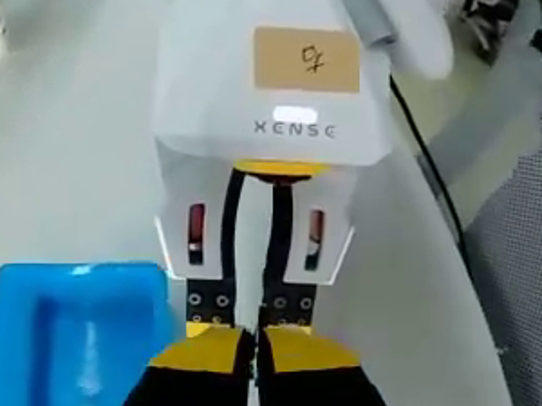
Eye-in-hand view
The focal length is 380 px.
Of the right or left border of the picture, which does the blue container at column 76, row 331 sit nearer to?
Left
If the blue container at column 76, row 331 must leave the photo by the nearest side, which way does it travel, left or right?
Left
